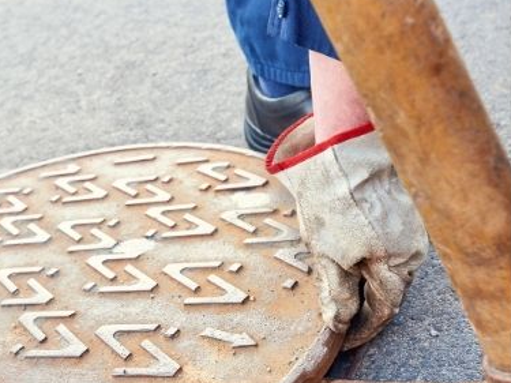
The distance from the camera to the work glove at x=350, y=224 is 120 centimetres.
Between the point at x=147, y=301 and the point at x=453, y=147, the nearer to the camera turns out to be the point at x=453, y=147.
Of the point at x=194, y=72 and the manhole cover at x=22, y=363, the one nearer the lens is the manhole cover at x=22, y=363.
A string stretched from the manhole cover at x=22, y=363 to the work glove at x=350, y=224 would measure 33 centimetres.
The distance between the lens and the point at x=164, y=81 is 189 centimetres.
